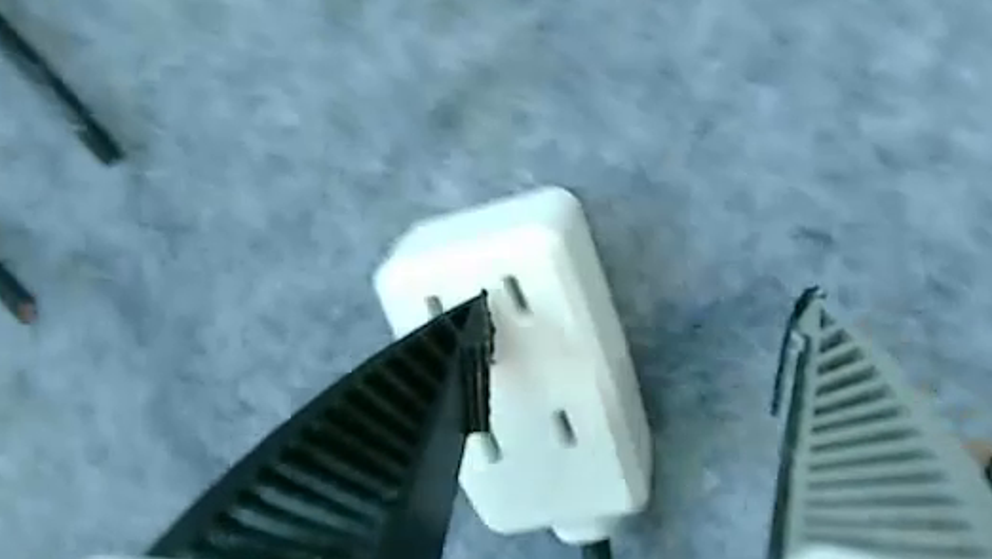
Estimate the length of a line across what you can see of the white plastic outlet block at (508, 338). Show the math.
Physical span ≈ 6.0 cm
Edges: (466, 210), (577, 544)
Span in pixels = √((577 − 466)² + (544 − 210)²) = 352 px
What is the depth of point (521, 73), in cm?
12.9
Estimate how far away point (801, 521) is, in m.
0.084
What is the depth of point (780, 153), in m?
0.126
